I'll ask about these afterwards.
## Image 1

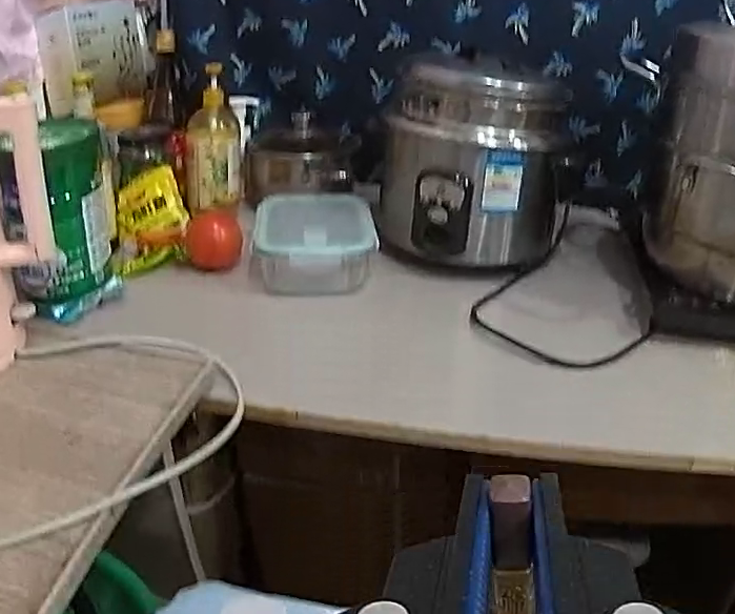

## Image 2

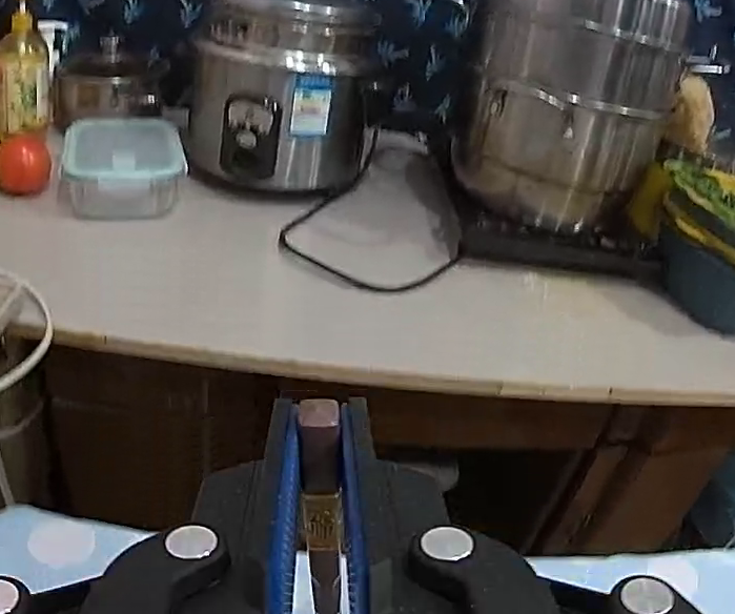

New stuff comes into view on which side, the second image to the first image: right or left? left
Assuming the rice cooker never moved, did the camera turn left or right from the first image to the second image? right
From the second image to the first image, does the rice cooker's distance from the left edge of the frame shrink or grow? grow
